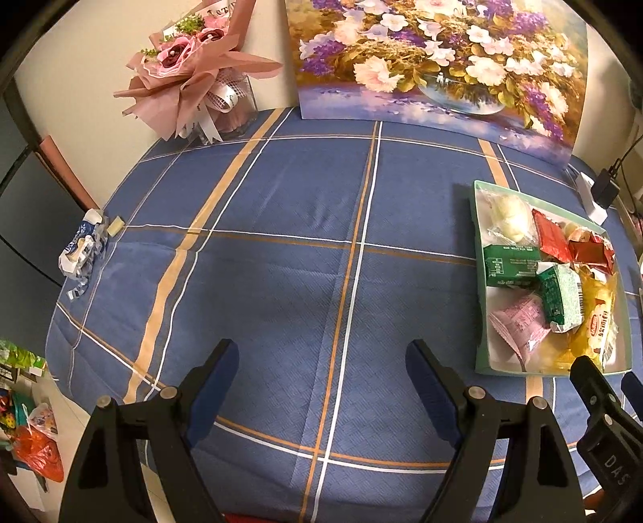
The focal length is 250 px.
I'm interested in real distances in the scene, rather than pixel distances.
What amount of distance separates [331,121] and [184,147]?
0.358 m

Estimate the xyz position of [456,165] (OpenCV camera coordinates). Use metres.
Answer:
(0.213, -0.172, 0.315)

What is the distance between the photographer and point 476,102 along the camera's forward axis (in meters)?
0.296

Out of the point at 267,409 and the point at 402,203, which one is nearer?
the point at 267,409

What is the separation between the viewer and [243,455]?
177mm

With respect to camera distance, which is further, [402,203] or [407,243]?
[402,203]

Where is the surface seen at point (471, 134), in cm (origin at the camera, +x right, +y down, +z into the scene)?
(28.9, -27.0, 35.0)

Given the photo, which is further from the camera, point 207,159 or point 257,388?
point 207,159

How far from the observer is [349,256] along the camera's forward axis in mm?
264

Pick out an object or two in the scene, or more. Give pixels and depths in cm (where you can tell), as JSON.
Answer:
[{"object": "tray", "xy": [480, 281], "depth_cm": 20.9}, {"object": "crumpled wrapper", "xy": [82, 250]}, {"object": "pink bouquet", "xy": [193, 76]}]

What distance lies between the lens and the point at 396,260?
0.833 feet

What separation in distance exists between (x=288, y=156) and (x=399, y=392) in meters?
0.369

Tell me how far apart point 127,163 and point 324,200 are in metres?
0.792

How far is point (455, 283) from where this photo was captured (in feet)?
0.757

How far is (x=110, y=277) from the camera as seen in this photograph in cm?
31.4

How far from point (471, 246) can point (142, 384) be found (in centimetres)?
42.6

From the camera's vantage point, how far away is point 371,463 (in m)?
0.163

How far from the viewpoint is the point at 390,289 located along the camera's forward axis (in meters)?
0.239
